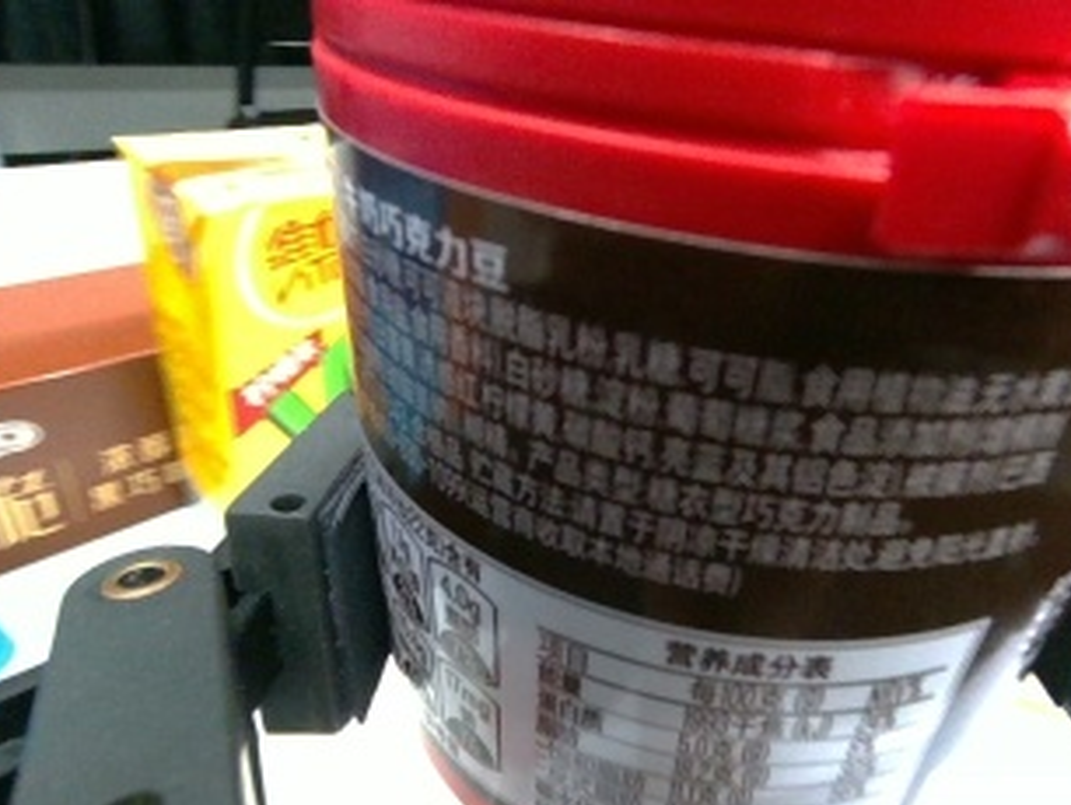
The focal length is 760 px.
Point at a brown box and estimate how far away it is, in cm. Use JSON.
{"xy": [47, 467], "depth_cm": 18.3}
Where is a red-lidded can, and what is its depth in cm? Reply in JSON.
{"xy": [796, 264], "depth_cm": 3.9}
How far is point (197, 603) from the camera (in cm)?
6.5
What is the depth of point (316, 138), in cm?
17.3
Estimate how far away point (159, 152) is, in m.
0.15
